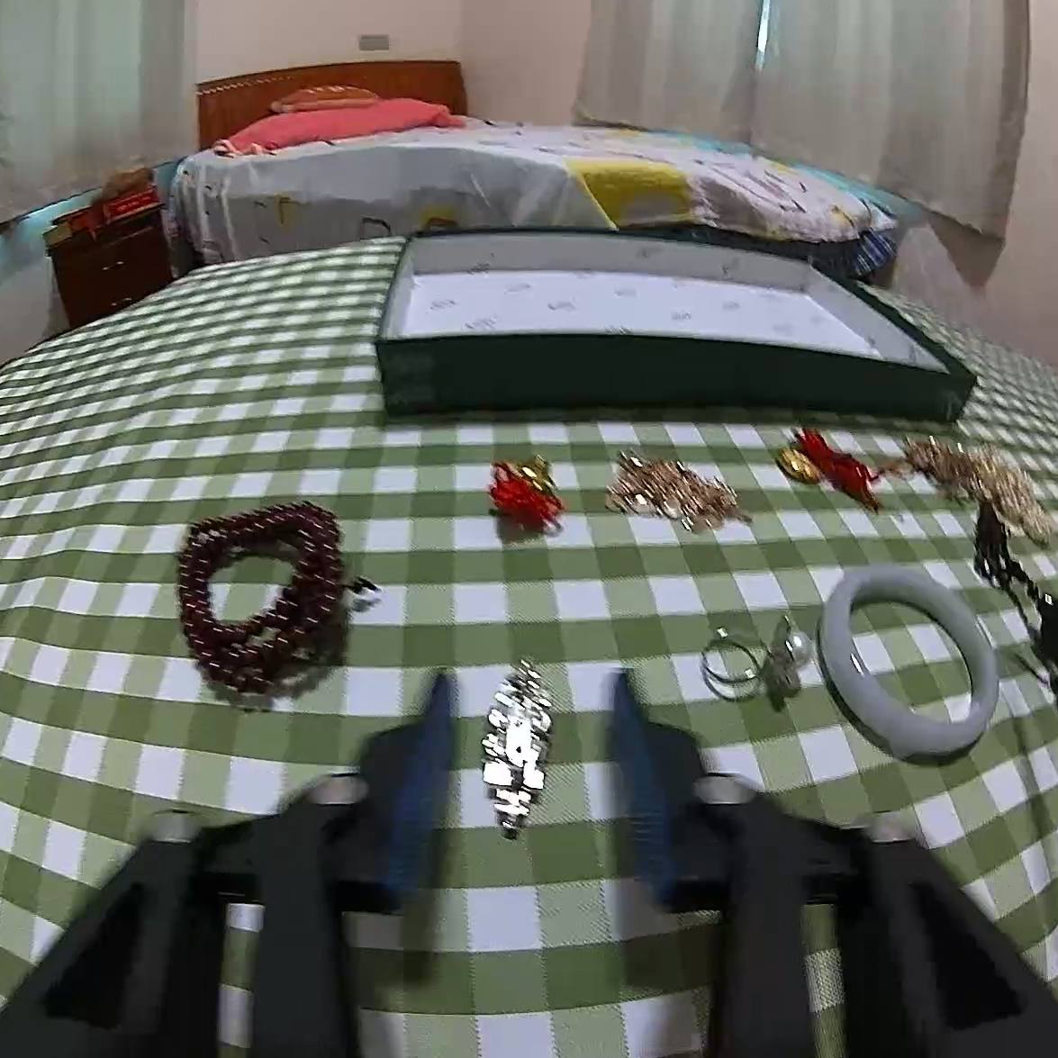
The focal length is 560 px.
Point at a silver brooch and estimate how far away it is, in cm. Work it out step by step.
Pixel: (520, 717)
Edges: (482, 745), (546, 752)
Size in pixels = √((546 - 482)² + (752 - 745)²) = 64 px
Actual size ≈ 1.5 cm
Depth = focal length · actual size / size in pixels = 560 · 1.5 / 64 = 13.1 cm
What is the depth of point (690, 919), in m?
0.10
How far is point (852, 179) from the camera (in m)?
1.21
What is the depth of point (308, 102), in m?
1.50
